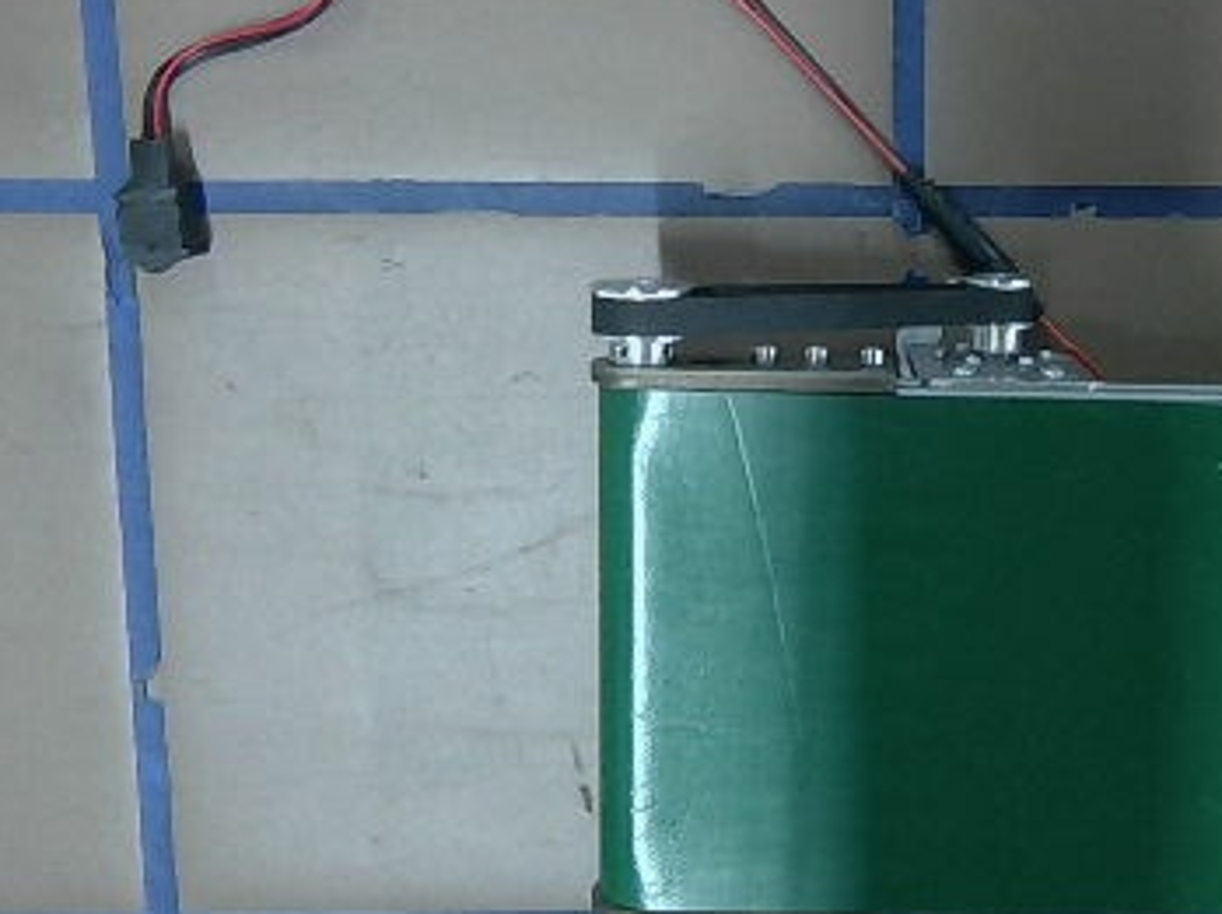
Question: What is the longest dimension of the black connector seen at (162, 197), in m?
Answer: 0.038 meters

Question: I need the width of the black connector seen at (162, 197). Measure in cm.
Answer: 2.4 centimeters

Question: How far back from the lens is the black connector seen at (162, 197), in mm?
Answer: 471 millimeters

